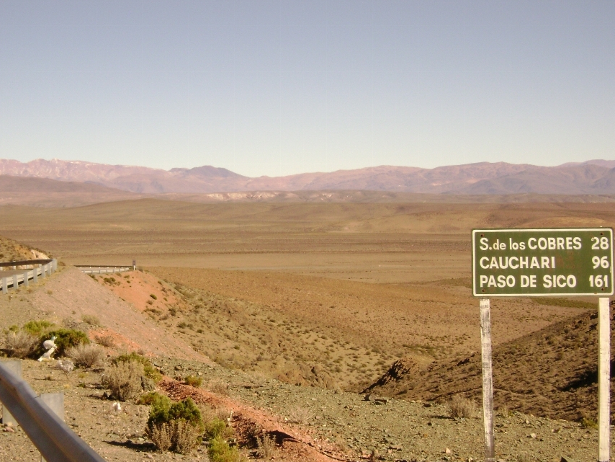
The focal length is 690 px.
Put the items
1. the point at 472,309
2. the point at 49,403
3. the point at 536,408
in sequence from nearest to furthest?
the point at 49,403 < the point at 536,408 < the point at 472,309

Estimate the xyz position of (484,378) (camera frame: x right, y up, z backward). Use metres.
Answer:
(2.20, -1.83, -8.59)

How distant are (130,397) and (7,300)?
467 inches

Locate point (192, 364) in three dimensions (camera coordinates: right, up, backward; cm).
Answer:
(-258, -299, -1544)

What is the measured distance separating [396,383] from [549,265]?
9.96m

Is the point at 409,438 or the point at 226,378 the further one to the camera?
the point at 226,378

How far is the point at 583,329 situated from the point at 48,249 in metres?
70.0

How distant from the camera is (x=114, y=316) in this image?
2519cm

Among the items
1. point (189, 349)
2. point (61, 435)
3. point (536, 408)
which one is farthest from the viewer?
point (189, 349)

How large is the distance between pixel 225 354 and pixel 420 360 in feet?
26.8

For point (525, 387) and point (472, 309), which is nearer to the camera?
point (525, 387)

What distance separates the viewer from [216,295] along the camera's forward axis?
39055 millimetres

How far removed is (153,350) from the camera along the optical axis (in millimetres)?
21882

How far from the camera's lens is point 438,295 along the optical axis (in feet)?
157

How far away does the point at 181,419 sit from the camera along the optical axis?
24.2ft

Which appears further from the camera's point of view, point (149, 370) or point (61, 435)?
point (149, 370)

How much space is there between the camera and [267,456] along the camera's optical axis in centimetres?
777

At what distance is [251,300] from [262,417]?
2960cm

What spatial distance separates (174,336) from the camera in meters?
26.8

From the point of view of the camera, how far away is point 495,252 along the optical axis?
878cm

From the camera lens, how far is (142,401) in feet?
30.1

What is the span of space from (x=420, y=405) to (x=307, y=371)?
1118 cm

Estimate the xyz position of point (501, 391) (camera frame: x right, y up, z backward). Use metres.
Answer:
(4.10, -3.38, -14.54)
